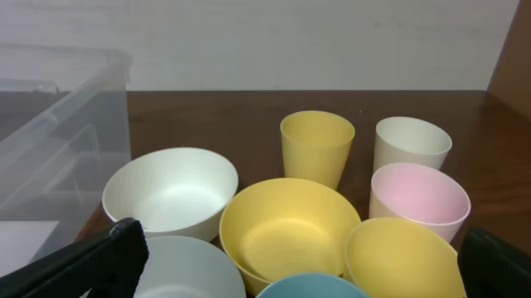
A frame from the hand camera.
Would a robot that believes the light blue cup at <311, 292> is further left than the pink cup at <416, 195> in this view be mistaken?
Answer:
no
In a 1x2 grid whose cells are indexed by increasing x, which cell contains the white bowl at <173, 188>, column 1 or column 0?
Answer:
column 0
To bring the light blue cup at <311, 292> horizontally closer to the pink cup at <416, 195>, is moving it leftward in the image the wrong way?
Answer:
yes
